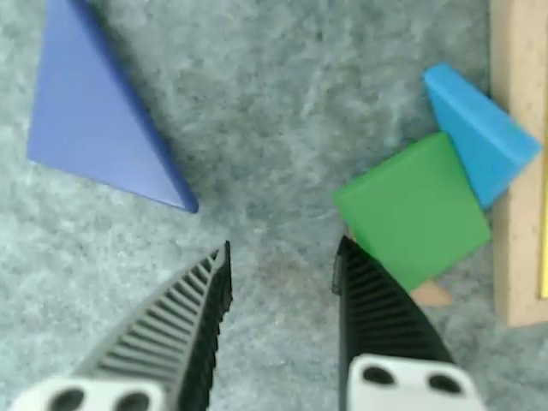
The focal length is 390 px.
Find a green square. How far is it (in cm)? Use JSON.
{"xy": [413, 210], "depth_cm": 9.8}
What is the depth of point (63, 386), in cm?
6.8
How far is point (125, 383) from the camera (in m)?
0.07
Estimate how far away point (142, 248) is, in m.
0.11
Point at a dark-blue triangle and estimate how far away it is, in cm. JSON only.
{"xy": [95, 120], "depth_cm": 9.2}
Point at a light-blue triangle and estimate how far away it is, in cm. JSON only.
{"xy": [479, 141], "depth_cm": 8.9}
